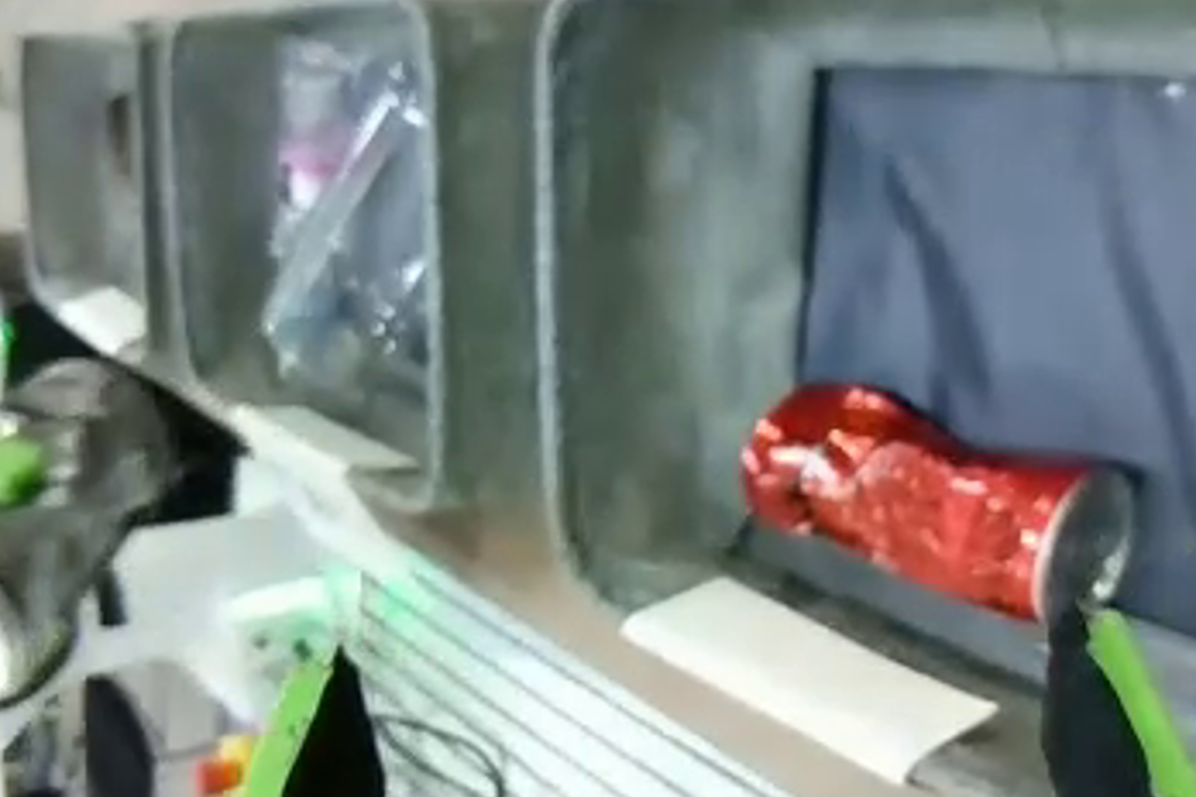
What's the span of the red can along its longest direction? 13.4 centimetres
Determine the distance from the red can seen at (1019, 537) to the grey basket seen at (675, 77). 20.8 centimetres
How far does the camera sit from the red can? 35.4 centimetres
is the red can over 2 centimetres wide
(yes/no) yes
